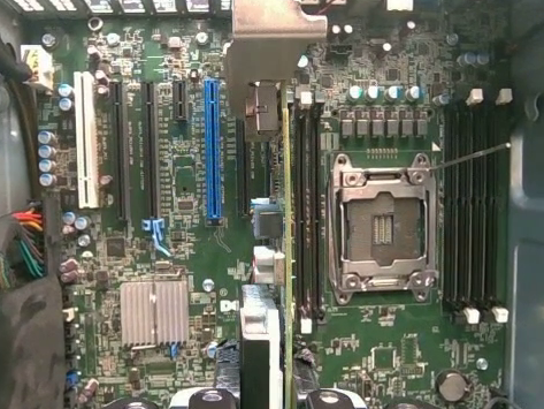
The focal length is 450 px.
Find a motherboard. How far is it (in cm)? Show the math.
Position in the image: (161, 183)
Opposite edges: (60, 201), (505, 199)
Size in pixels = √((505 − 60)² + (201 − 199)²) = 445 px
Physical size ≈ 30.6 cm
Distance = focal length × physical size / size in pixels = 450 × 30.6 / 445 = 30.9 cm
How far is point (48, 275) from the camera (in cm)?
27.8
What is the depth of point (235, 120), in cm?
30.4
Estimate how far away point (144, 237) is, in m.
0.31
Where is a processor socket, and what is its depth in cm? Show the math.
Position in the image: (381, 209)
Opposite edges: (381, 169), (382, 291)
Size in pixels = √((382 − 381)² + (291 − 169)²) = 122 px
Physical size ≈ 8.4 cm
Distance = focal length × physical size / size in pixels = 450 × 8.4 / 122 = 31.0 cm
